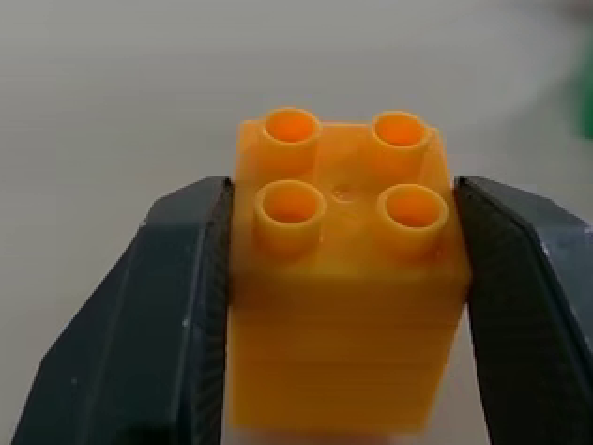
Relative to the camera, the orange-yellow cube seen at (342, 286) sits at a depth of 9 cm.
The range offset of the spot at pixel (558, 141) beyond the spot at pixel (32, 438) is 12 cm.
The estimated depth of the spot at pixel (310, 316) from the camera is 10 cm.
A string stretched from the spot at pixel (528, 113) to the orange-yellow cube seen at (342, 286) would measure 11 cm.
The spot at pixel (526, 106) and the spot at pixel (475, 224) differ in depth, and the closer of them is the spot at pixel (475, 224).
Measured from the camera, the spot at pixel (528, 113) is 19 cm away.
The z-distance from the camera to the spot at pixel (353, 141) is 11 cm.
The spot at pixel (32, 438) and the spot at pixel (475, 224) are 6 cm apart.
